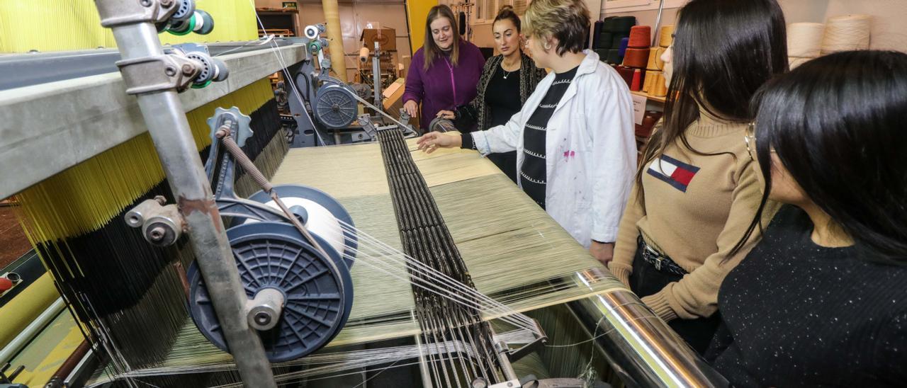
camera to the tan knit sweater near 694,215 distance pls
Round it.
Approx. 1.28 m.

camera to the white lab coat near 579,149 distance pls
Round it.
Approx. 1.83 m.

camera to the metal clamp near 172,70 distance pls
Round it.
Approx. 0.60 m.

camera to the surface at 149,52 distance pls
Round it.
Approx. 0.59 m.

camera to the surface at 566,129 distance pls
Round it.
Approx. 1.83 m.

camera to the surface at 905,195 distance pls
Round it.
Approx. 0.82 m.

